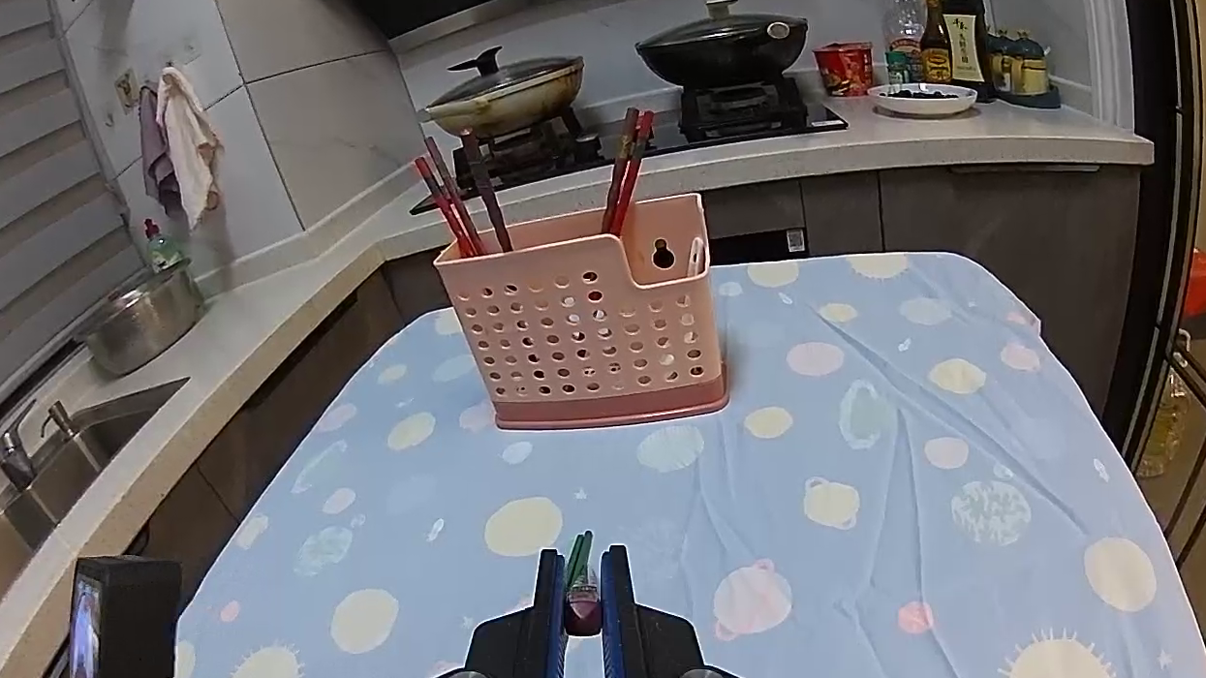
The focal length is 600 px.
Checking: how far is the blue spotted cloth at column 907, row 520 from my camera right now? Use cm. I'd say 30.1 cm.
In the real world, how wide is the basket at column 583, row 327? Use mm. 178 mm
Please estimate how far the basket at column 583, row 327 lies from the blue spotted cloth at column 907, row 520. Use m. Estimated: 0.241 m.
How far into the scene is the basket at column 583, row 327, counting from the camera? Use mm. That's 404 mm.
